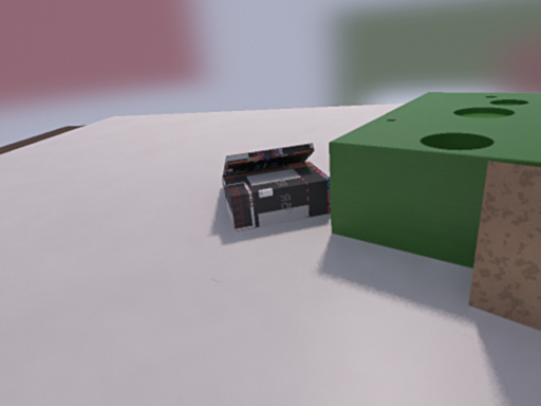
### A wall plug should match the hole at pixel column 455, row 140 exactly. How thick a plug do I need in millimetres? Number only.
34

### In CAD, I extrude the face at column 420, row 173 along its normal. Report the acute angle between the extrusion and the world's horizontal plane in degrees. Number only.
0

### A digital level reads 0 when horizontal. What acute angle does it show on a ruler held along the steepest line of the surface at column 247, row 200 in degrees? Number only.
89

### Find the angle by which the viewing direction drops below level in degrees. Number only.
23

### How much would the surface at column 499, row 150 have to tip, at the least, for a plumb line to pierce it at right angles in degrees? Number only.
1

